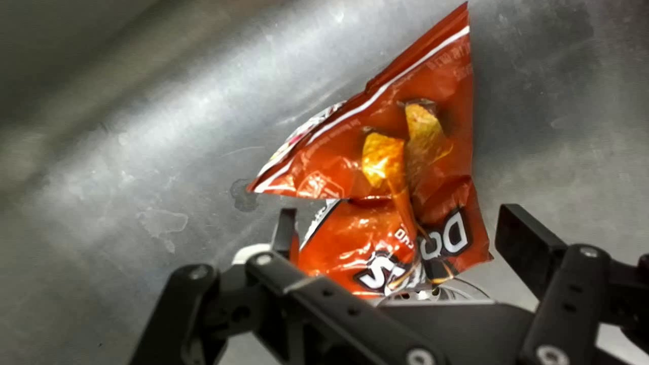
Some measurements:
Input: Work out how far the packet at (375, 215) is from the camera's viewpoint. Report lengths in cm. Tell me briefly.
Output: Looking through the camera, the packet at (375, 215) is about 18.8 cm away.
Input: Work out how far the spot at (47, 340) is from the camera's viewpoint. Report lengths in cm. Tell me briefly.
Output: Looking through the camera, the spot at (47, 340) is about 21.9 cm away.
Input: Work out how far the spot at (317, 96) is from the camera's viewpoint. Report lengths in cm. Tell me briefly.
Output: Looking through the camera, the spot at (317, 96) is about 21.6 cm away.
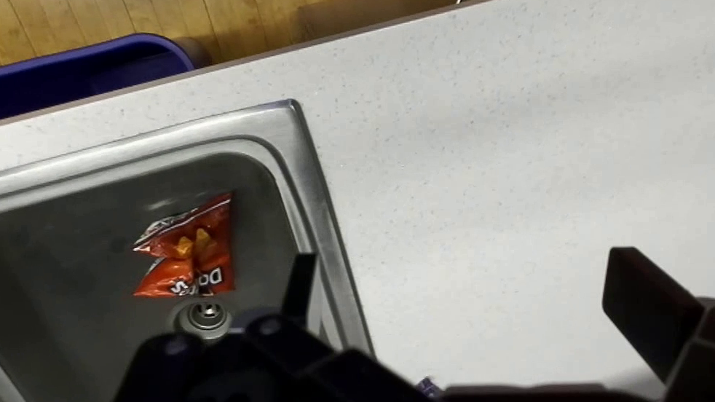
Input: Work out how far the spot at (252, 339) is from the camera's viewpoint. Report lengths in cm. Tell me briefly.
Output: Looking through the camera, the spot at (252, 339) is about 10.9 cm away.
Input: Work out how far the packet at (215, 238) is from the camera's viewpoint. Report lengths in cm. Tell me briefly.
Output: Looking through the camera, the packet at (215, 238) is about 66.6 cm away.
Input: Work out how far the spot at (236, 204) is from the camera's viewpoint. Report lengths in cm. Tell me briefly.
Output: Looking through the camera, the spot at (236, 204) is about 69.5 cm away.
